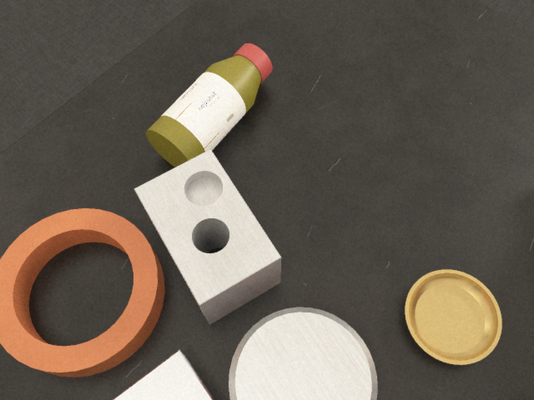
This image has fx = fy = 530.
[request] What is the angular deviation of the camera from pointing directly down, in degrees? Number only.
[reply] 25
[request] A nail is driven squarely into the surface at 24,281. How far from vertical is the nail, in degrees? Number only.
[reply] 90
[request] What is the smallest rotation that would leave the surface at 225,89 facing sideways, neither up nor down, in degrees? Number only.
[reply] 66
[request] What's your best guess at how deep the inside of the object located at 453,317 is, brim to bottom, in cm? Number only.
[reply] 0.7
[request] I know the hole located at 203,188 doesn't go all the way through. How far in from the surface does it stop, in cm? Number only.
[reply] 0.9
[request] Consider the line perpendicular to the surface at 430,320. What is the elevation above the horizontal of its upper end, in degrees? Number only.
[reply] 90
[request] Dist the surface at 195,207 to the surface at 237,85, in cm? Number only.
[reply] 10.6
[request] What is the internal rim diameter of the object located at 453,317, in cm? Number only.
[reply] 5.6
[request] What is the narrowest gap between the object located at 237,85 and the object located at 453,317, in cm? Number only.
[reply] 16.8
